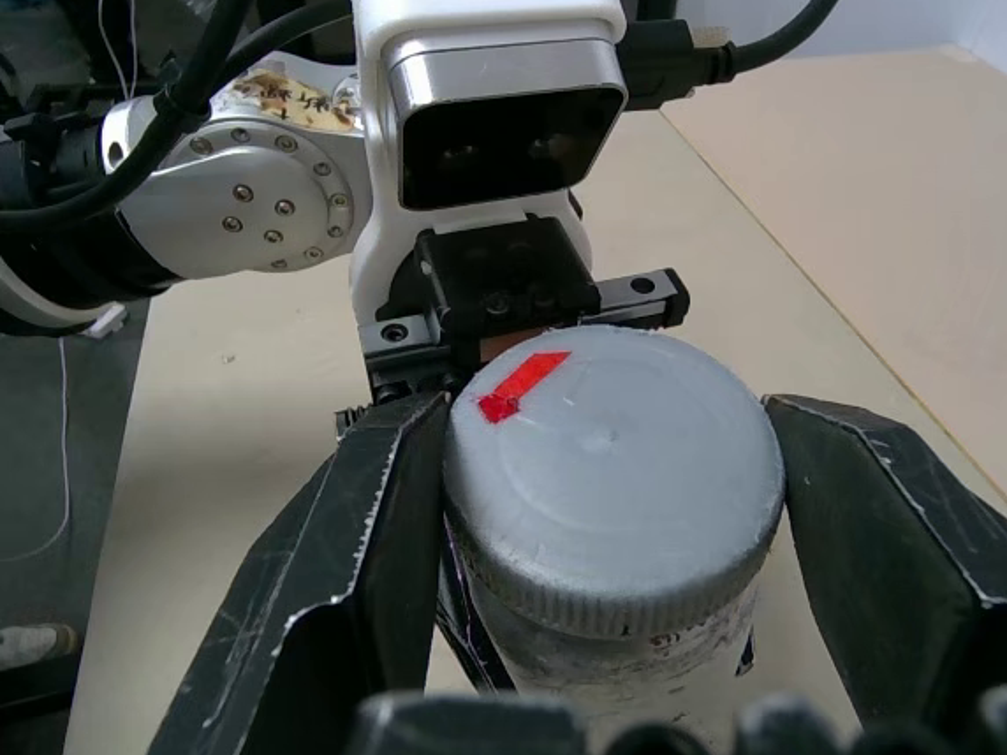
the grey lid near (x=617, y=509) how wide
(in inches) Approximately 1.7 inches.
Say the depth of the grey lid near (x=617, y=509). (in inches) Approximately 3.4 inches.
